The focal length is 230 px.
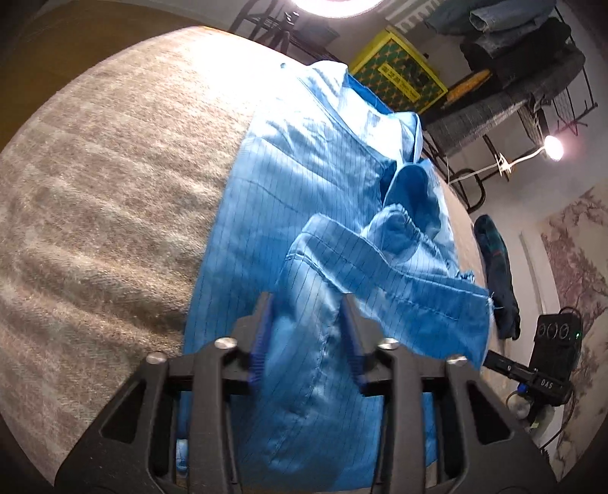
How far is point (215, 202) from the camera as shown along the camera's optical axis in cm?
15.1

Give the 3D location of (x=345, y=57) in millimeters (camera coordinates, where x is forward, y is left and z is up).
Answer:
(780, -185, 816)

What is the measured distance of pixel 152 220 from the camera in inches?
4.73

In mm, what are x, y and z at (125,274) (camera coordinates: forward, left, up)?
(98, 95, -17)

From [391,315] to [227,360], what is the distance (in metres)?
0.124

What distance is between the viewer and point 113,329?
8.3cm

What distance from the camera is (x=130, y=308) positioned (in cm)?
9.3

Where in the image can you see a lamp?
[553,146]

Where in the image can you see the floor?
(515,220)

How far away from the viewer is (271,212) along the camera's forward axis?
16.1cm

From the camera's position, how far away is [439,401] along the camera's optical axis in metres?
0.058

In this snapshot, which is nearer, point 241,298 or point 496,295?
point 241,298

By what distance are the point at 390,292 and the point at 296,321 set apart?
0.269 feet

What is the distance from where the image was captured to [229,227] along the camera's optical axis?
13.8 centimetres

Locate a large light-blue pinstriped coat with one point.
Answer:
(288, 198)

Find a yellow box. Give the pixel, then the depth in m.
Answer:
(399, 72), 0.684 m

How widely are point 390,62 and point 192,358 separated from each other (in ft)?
3.351

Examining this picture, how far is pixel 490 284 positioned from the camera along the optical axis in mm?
436

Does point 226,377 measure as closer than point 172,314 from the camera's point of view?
Yes

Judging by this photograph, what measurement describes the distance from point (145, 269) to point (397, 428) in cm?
13.3

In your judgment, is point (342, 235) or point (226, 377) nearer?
point (226, 377)
